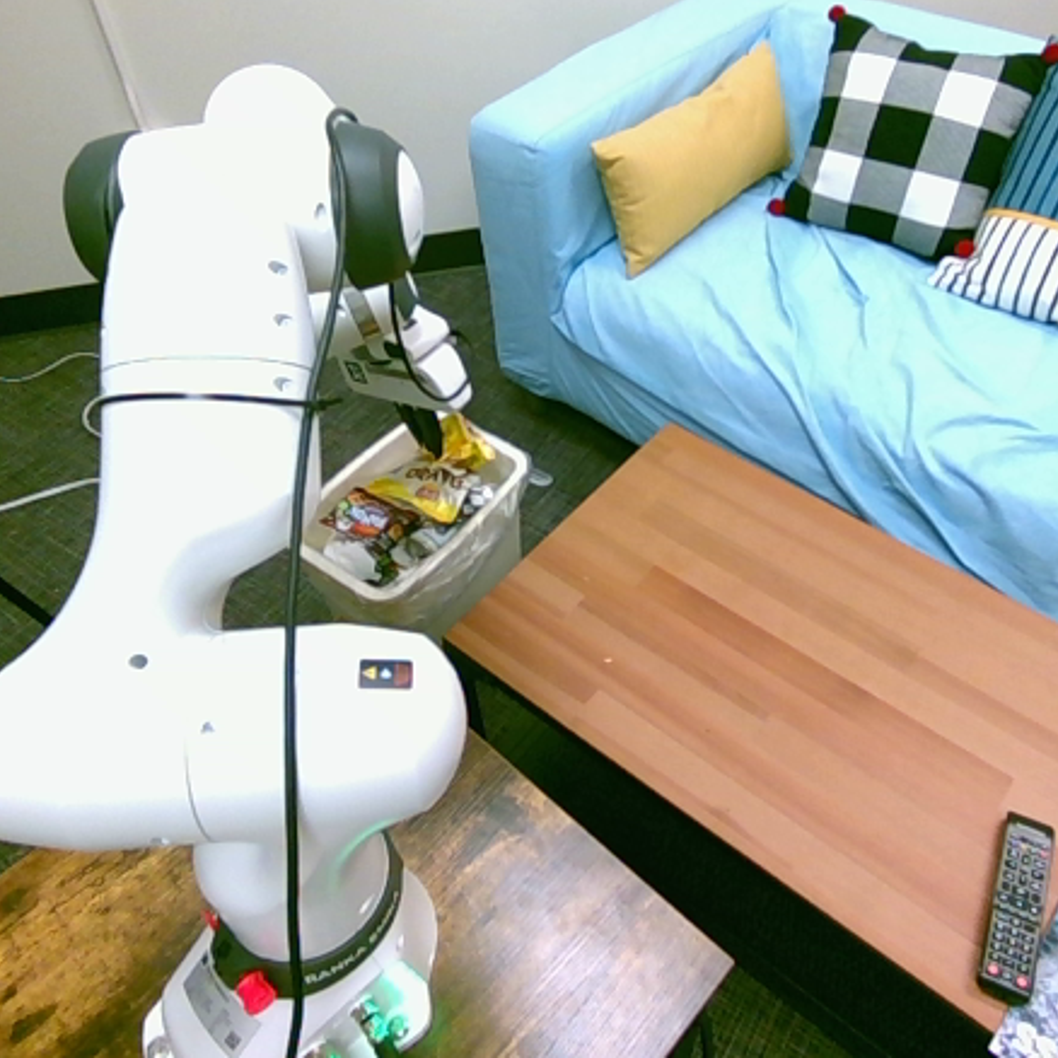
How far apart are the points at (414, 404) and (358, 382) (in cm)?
9.1
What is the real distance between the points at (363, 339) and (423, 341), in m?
0.093
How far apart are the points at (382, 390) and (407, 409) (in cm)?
3.8
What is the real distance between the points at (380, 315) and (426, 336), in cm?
10.2
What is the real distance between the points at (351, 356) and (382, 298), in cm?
23.3
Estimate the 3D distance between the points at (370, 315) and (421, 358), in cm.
11.7
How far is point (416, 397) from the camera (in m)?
1.148
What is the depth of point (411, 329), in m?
1.085
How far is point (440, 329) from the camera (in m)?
1.091
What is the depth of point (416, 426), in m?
1.209
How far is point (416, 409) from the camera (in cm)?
118.2
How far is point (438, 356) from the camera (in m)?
1.092
